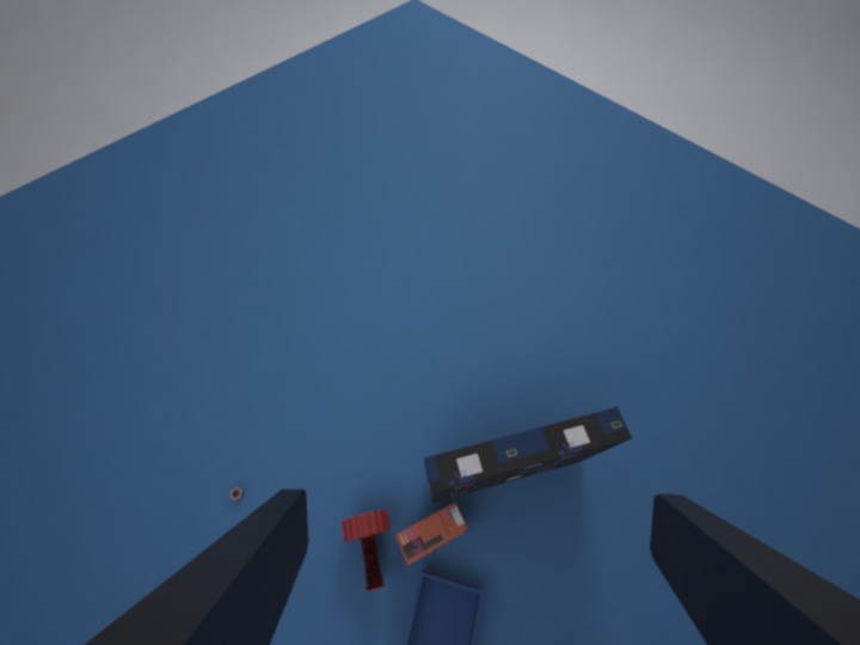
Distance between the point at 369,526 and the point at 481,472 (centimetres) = 11.4
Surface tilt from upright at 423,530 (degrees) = 90
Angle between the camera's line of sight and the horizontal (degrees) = 62
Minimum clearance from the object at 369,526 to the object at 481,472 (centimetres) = 3.9
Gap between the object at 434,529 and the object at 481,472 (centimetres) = 0.5
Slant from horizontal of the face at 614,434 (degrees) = 1
